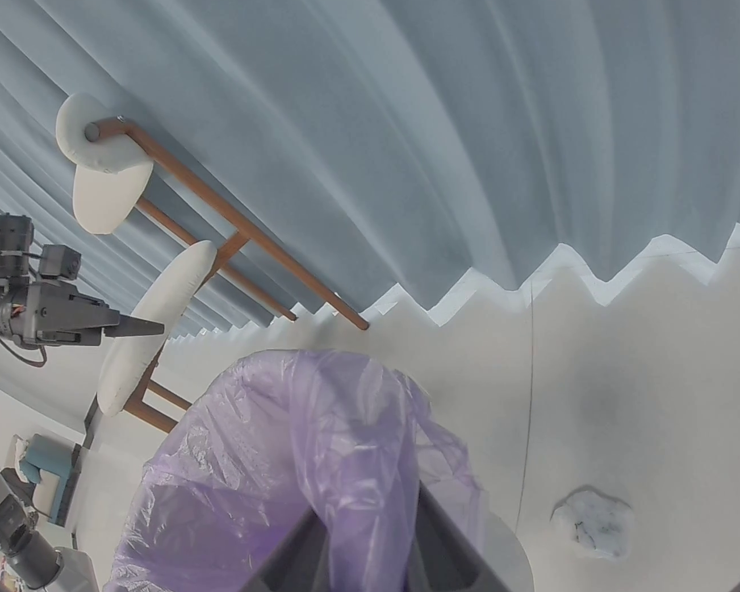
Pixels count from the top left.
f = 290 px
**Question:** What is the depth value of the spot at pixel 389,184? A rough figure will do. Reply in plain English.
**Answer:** Close to 0.47 m.

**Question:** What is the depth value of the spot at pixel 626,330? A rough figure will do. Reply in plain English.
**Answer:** Close to 0.38 m.

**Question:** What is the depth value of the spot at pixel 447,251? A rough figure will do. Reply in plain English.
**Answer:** Close to 0.57 m.

